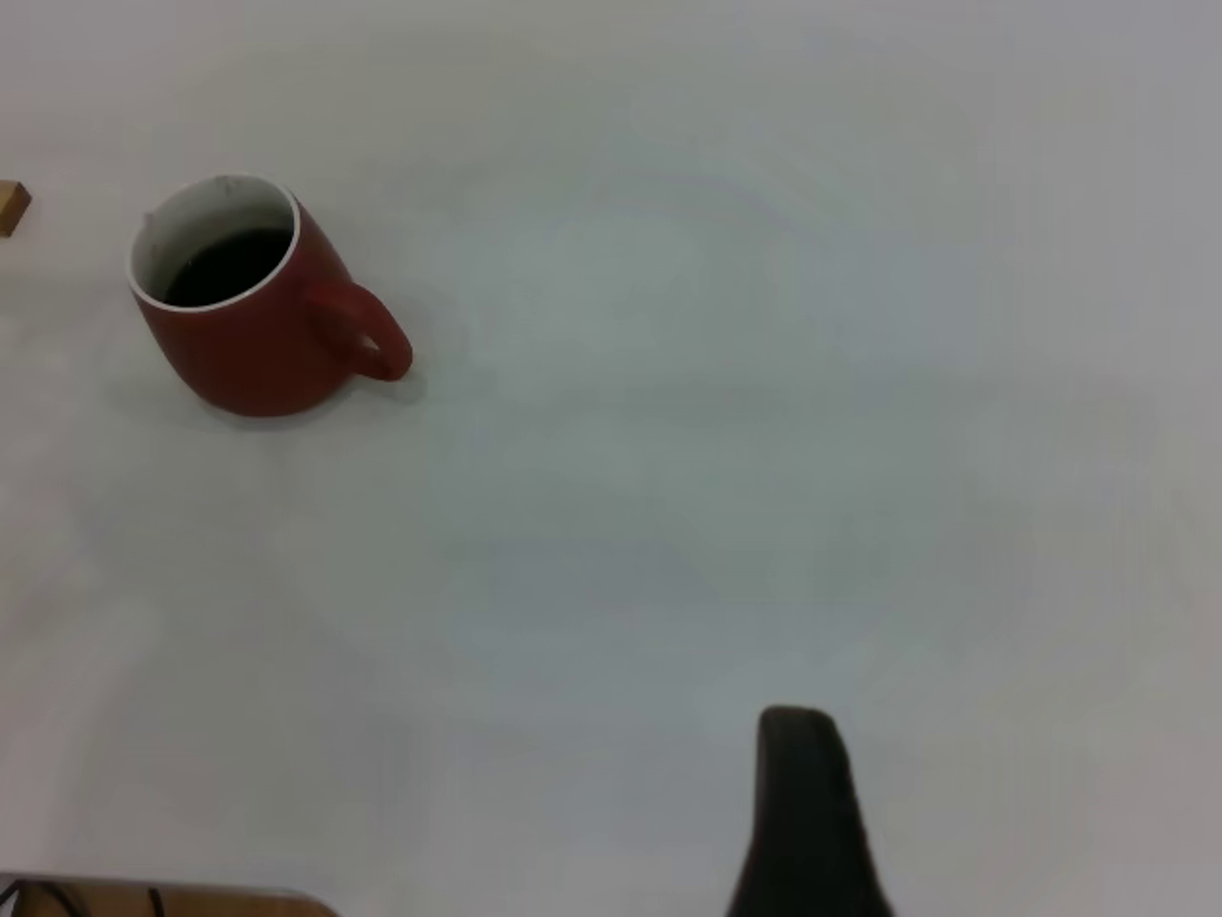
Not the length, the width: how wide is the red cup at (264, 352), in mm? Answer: It measures about 113 millimeters.
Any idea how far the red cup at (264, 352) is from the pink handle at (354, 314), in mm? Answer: They're about 45 millimeters apart.
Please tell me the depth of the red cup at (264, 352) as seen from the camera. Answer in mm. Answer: Around 522 millimeters.
